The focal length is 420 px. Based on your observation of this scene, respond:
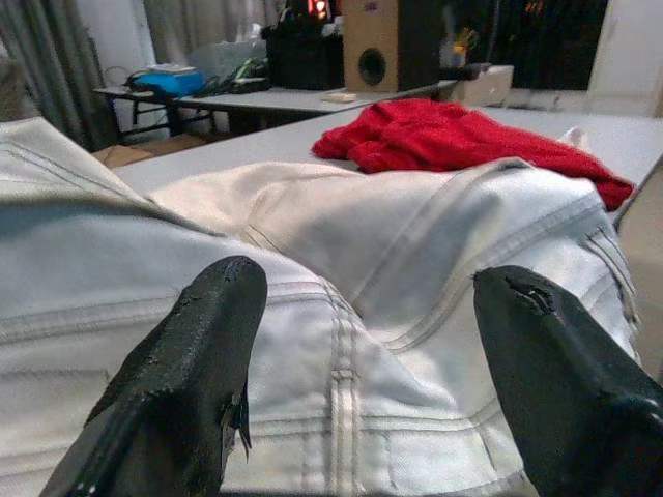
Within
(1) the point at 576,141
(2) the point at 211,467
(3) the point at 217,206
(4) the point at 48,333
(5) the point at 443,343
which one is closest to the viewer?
(2) the point at 211,467

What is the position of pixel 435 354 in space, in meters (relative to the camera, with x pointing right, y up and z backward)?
(0.046, -0.049, -0.191)

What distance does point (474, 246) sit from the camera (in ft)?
0.640

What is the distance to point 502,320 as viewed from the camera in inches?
3.37

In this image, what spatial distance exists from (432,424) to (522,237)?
9.4 cm

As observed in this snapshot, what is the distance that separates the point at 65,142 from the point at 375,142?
426 mm

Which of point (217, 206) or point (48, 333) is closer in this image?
point (48, 333)

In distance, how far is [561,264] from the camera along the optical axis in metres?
0.193

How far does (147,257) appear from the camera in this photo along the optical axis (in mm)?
134

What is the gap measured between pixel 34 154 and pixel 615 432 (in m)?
0.215

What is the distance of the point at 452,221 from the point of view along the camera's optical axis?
0.196 metres

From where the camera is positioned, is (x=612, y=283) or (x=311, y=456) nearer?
(x=311, y=456)

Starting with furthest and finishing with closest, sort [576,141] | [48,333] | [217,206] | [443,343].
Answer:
[576,141]
[217,206]
[443,343]
[48,333]

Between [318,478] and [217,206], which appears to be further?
[217,206]

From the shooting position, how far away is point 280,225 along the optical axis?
228mm

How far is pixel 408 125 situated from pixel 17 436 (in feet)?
1.715

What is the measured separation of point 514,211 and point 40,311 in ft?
0.627

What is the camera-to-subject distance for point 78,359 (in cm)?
12.8

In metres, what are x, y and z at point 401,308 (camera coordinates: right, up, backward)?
(0.032, -0.029, -0.201)

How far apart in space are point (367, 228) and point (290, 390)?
90mm

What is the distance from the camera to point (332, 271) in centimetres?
20.9

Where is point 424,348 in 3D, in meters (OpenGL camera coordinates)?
(0.042, -0.047, -0.194)

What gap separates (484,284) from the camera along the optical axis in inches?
3.77
